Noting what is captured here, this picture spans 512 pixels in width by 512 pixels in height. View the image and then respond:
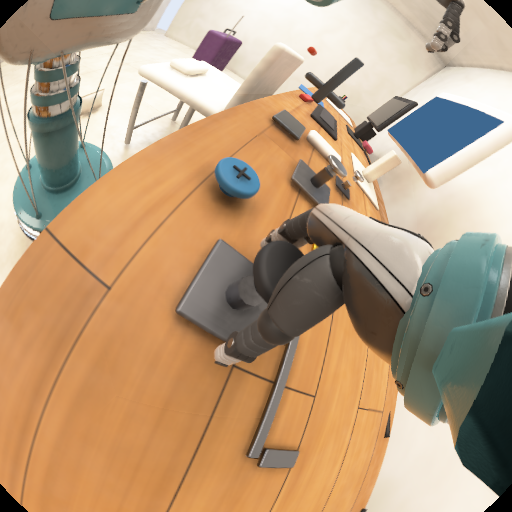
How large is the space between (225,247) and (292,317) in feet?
0.435

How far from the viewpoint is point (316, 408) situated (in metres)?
0.209

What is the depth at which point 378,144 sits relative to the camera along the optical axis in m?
1.704

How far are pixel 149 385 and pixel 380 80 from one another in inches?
145.47

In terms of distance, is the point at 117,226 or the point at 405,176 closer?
the point at 117,226

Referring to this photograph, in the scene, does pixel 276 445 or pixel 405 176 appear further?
pixel 405 176

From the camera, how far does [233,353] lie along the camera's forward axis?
114 mm

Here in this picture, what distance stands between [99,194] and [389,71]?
3654mm

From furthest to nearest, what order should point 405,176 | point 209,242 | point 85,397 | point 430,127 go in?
point 405,176
point 430,127
point 209,242
point 85,397

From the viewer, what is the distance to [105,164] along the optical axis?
60.4cm

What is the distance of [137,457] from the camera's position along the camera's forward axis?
0.090 meters

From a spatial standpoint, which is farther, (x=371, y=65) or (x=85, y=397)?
(x=371, y=65)

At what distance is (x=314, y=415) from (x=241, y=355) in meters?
0.189

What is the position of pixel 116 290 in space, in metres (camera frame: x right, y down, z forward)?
(-0.116, 0.029, 0.143)

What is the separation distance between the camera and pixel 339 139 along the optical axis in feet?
2.768

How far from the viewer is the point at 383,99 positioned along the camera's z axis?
2.041m

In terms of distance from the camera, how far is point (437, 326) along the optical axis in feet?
0.104

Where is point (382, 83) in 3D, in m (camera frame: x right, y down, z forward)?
(1.854, -2.528, 1.858)

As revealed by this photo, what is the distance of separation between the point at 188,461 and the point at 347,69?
2.306 ft

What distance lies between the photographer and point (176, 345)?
156 millimetres

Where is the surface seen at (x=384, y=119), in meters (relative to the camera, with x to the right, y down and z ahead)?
(0.823, -0.875, 0.938)

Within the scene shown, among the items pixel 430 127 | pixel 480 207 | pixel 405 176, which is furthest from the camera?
pixel 405 176
